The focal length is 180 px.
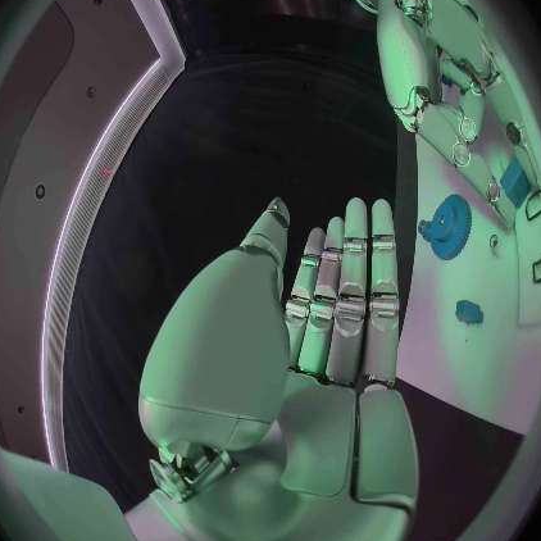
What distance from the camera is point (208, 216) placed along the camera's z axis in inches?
26.02

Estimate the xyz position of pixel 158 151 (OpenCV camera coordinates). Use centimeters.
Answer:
(-64.1, -54.9, 77.6)

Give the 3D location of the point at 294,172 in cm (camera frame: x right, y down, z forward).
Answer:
(9.4, -30.5, 62.8)

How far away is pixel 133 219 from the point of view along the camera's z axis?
28.68 inches

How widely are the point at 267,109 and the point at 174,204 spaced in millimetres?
568

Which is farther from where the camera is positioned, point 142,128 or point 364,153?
point 142,128

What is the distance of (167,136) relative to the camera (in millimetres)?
785

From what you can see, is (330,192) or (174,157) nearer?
(330,192)

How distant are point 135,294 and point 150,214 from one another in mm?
321

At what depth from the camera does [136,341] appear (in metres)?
0.629

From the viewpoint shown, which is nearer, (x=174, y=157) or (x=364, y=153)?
(x=364, y=153)

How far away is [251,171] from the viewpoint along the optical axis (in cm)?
65.9

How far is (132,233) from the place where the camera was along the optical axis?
715 millimetres

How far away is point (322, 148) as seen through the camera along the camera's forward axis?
0.619 meters

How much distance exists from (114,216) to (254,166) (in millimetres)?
887

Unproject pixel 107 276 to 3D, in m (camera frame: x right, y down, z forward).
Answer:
(-0.919, 0.030, 0.707)

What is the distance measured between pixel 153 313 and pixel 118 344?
0.985 feet

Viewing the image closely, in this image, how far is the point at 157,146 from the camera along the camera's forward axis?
30.97 inches

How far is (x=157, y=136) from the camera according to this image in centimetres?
80.6

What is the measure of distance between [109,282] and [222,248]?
715 millimetres

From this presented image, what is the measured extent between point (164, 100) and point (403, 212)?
1486 millimetres
